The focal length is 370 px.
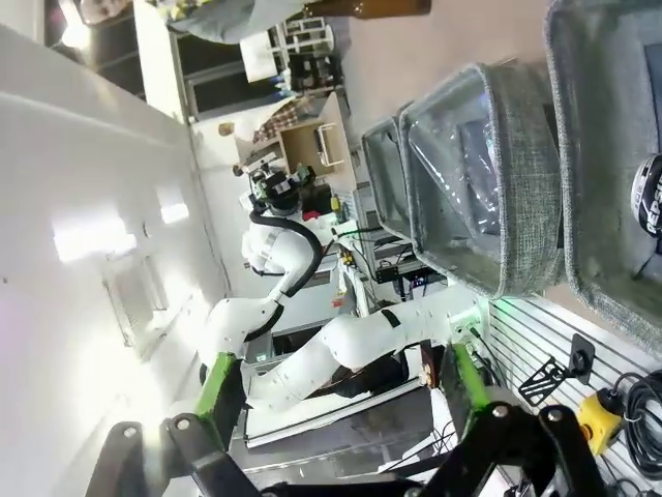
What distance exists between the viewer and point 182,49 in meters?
4.981

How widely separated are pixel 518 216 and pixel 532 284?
0.071 meters

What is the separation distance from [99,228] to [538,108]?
116.98 inches

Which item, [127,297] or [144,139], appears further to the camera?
[144,139]

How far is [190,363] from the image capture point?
3.420 metres

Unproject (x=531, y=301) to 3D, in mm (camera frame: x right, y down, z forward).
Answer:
(398, 91, 673)

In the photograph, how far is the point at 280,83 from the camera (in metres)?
5.048

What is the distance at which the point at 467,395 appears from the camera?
109 mm

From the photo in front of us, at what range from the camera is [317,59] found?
4.395 m

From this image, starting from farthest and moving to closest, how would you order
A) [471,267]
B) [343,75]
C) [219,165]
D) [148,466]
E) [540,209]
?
[219,165], [343,75], [471,267], [540,209], [148,466]

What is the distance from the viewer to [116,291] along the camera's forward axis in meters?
2.514

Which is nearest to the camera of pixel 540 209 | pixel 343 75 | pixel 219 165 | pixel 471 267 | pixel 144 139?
pixel 540 209

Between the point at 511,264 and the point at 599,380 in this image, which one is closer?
the point at 511,264

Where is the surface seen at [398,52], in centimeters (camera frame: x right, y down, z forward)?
(13.2, -39.9, 65.4)

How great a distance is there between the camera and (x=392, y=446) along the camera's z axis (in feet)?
12.033

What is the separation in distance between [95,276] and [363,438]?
3.069m

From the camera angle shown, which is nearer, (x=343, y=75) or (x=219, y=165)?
(x=343, y=75)

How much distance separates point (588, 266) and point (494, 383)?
2.406ft

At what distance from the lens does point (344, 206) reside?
257.1 cm

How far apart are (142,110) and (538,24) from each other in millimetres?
4677

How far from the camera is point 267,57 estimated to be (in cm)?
482.2

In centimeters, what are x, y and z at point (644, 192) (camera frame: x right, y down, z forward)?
(20.6, -4.2, 18.2)

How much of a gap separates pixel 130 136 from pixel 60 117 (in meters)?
1.298
